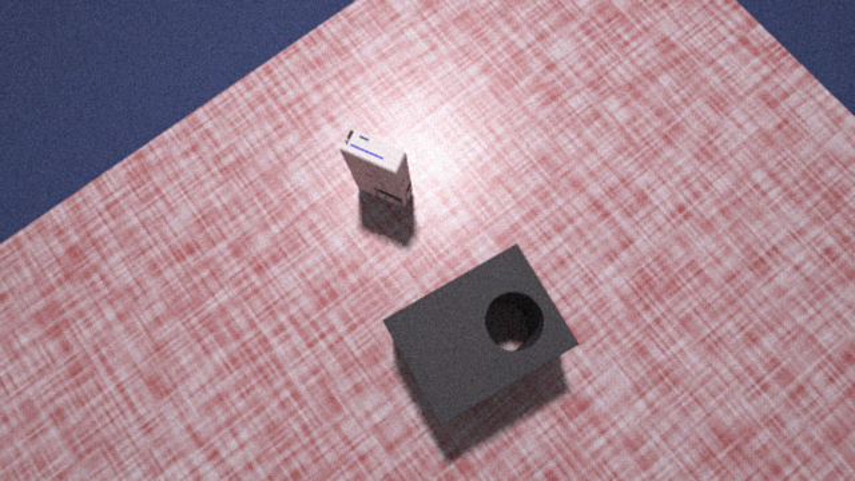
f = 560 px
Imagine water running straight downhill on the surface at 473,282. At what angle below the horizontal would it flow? 0 deg
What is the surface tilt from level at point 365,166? 89 deg
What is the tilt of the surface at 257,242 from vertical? 90 deg
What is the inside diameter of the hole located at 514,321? 0.03 m
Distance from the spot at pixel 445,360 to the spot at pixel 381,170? 0.10 m
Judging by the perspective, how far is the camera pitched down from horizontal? 78 deg
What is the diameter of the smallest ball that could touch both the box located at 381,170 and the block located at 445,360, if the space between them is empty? 0.06 m
